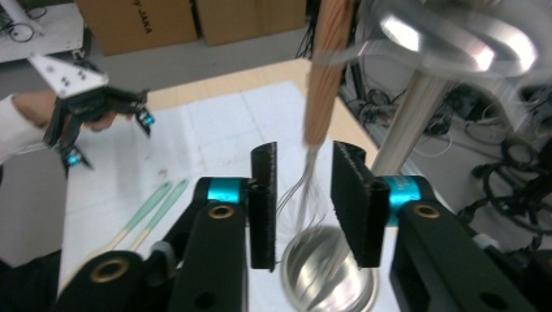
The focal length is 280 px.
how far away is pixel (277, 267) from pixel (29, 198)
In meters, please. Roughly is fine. 1.3 meters
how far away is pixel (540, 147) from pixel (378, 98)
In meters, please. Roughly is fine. 0.7 meters
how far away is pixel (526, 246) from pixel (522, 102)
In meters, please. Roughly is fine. 0.7 meters
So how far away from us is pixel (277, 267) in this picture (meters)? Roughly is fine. 0.4 meters
